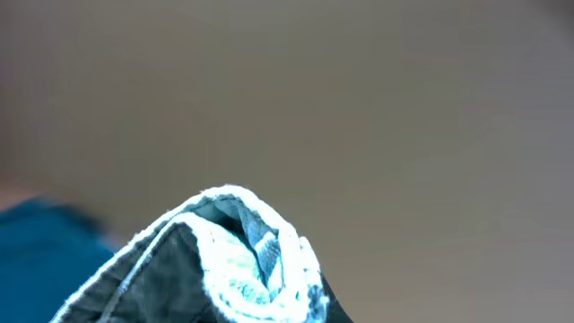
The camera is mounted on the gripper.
Question: How far is the point at <297, 226> from where the picture was taken? Give it in centimetres. Digits only.
Answer: 55.3

Question: What's the spatial distance between the point at <217, 108> and the point at <297, 226>? Give it in centimetres. Digits only.
Answer: 26.1

Question: Quick one: depth of the point at <547, 196>? Give it in centimetres. Digits only.
Answer: 45.4

Question: From this vantage point, how far off is the point at <217, 108>? Give it in centimetres. Digits only.
Answer: 47.9

Question: dist the point at <266, 51> to the point at <226, 126>? Give it in centimetres. Digits only.
Answer: 13.9

Question: How much distance separates the camera from the point at <183, 82>? Give it in centimetres. Digits only.
Answer: 47.0

